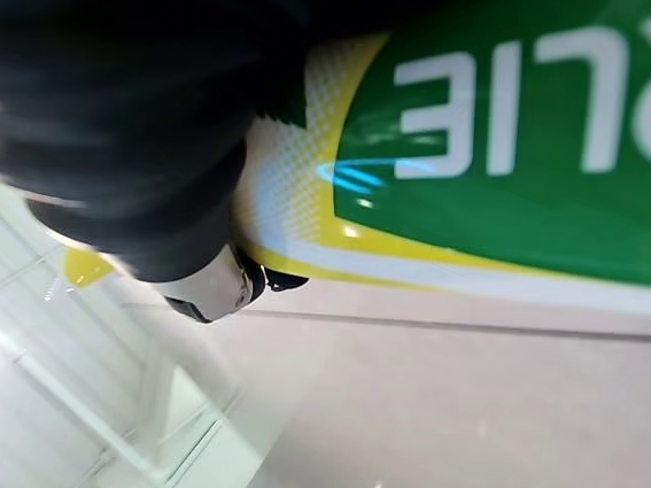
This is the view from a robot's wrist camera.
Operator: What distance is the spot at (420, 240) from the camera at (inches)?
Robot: ~3.0 in
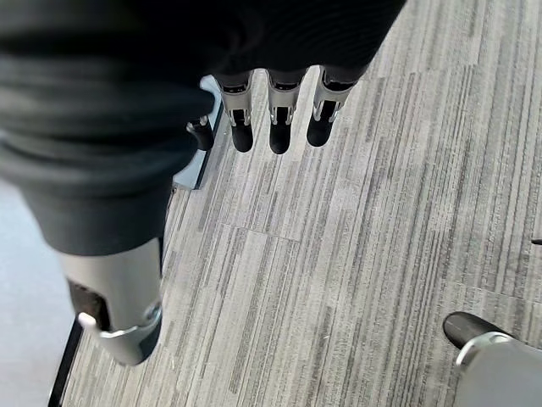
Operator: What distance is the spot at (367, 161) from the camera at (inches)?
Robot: ~25.3 in
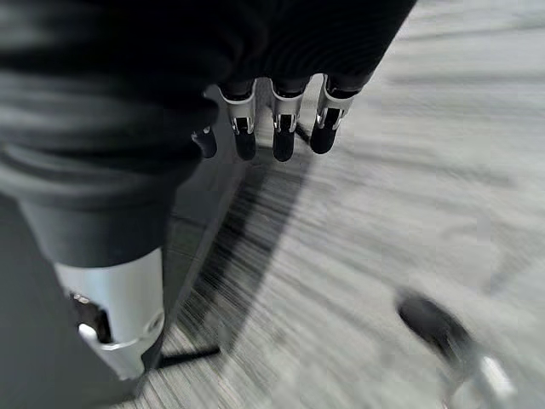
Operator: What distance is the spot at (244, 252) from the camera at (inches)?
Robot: ~36.2 in
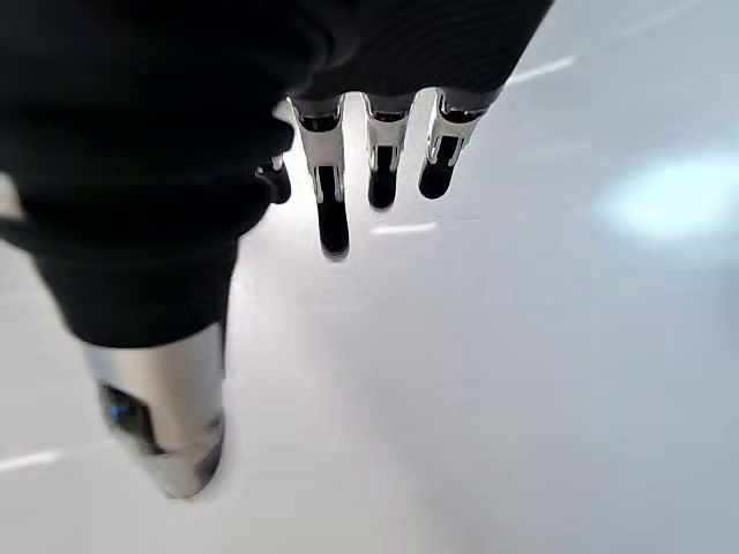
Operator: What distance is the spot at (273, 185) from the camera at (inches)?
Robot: ~5.9 in
